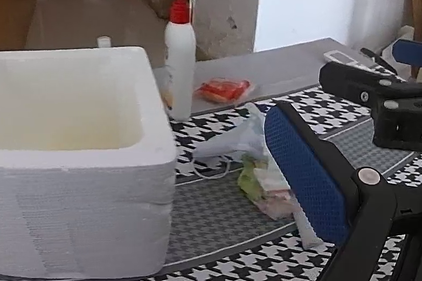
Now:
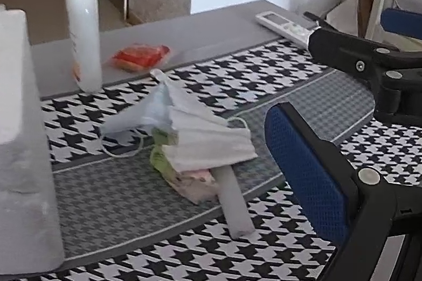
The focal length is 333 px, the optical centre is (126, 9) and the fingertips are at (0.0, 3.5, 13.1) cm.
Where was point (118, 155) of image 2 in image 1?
[208, 177]
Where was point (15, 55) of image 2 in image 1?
[151, 89]
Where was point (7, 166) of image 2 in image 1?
[160, 181]
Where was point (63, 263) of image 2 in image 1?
[162, 269]
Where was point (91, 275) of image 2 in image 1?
[185, 279]
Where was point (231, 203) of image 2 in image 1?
[304, 219]
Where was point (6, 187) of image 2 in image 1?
[150, 199]
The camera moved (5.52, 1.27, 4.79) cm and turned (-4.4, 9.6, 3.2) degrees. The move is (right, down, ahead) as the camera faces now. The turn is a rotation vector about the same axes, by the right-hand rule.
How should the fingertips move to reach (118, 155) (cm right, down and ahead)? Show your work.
Match in image 1: (208, 177)
Lens distortion: too large to triangulate
Estimated depth ≈ 33.4 cm
Right of the camera ≈ -0.9 cm
Down from the camera ≈ 15.7 cm
Offset = (right, down, depth) - fingertips = (-0.9, 15.7, 33.4) - (0.0, 3.5, 13.1) = (-0.9, 12.2, 20.3) cm
Between the fingers? no
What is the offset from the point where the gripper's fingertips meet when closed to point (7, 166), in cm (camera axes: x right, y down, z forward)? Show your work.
Match in image 1: (160, 181)
Lens distortion: too large to triangulate
Estimated depth ≈ 14.7 cm
Right of the camera ≈ -6.0 cm
Down from the camera ≈ 7.9 cm
Offset = (right, down, depth) - fingertips = (-6.0, 7.9, 14.7) - (0.0, 3.5, 13.1) = (-6.0, 4.4, 1.6) cm
Between the fingers? no
